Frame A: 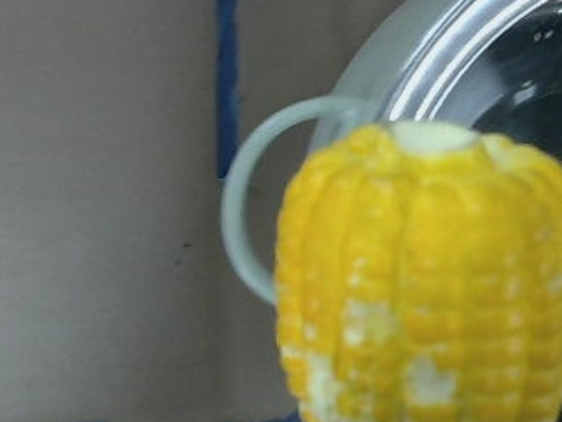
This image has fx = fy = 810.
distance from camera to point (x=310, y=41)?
37.6 centimeters

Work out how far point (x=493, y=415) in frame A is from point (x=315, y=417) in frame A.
2.7 centimeters

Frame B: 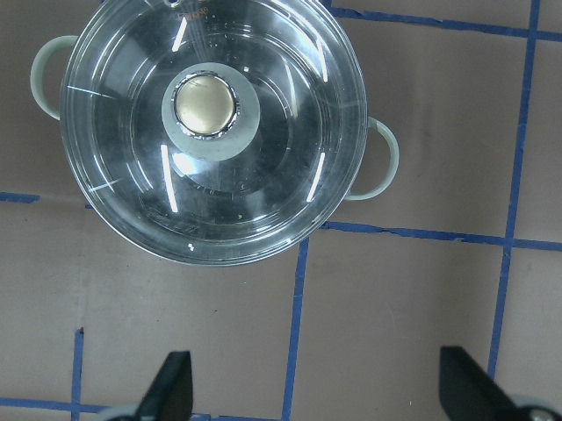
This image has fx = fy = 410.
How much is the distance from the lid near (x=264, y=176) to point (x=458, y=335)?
29.5 centimeters

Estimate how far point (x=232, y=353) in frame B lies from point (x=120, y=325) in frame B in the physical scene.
13.3 centimeters

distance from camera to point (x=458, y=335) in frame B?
47.8 centimeters

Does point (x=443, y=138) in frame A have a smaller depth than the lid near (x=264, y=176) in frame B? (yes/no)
Yes

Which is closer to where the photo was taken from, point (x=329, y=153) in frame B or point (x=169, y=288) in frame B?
Point (x=329, y=153) in frame B

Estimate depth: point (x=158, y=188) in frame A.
38.1 centimeters

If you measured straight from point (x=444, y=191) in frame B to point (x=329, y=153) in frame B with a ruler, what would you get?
18.5 centimeters

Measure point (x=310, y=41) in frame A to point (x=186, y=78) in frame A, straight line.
6.0 centimeters

